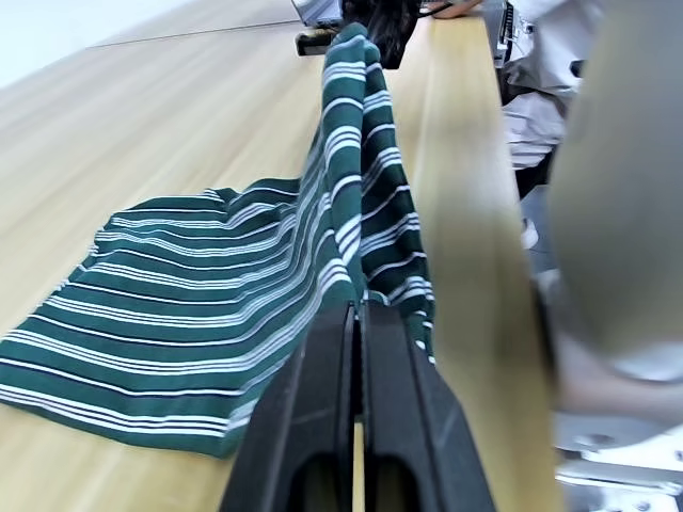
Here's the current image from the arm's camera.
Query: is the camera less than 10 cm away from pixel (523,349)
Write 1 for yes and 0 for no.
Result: 0
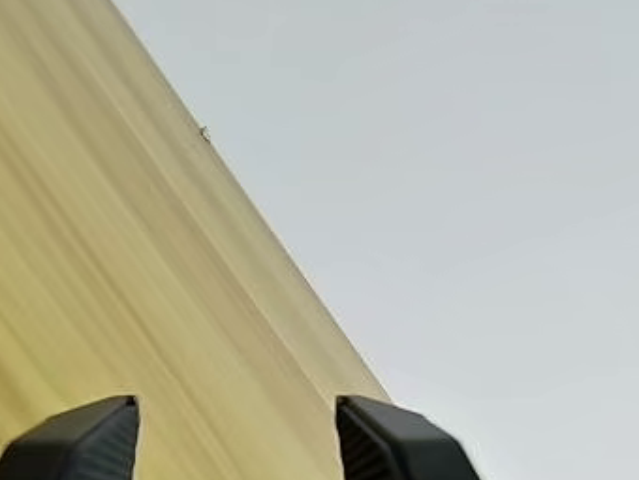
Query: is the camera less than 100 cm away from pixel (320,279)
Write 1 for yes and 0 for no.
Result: 1
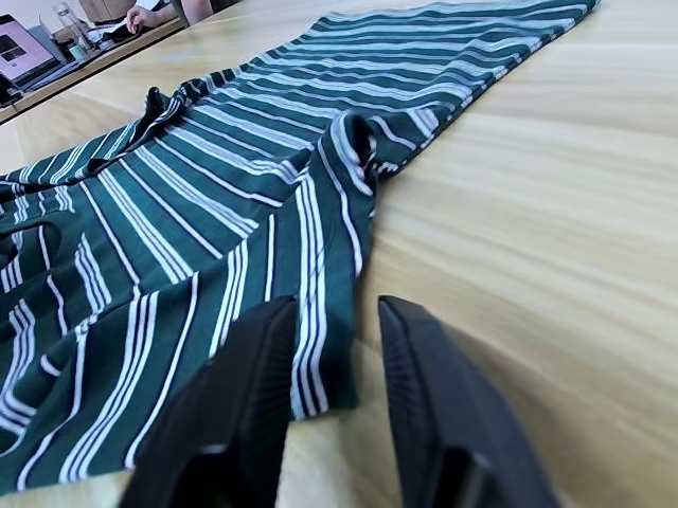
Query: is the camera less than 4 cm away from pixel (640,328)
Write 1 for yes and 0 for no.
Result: 0
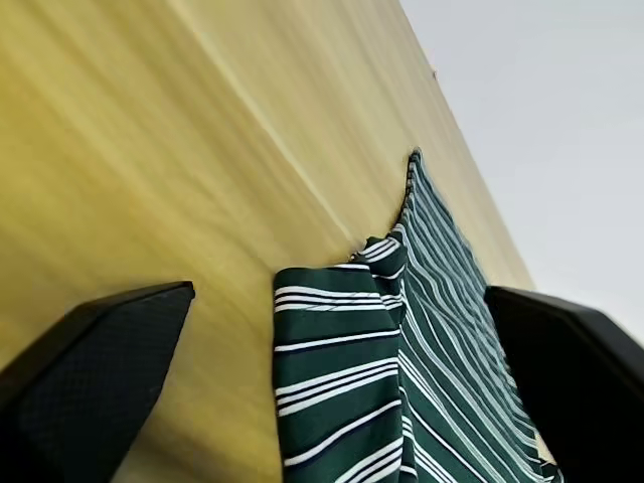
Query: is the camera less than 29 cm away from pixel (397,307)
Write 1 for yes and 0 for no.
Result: 1
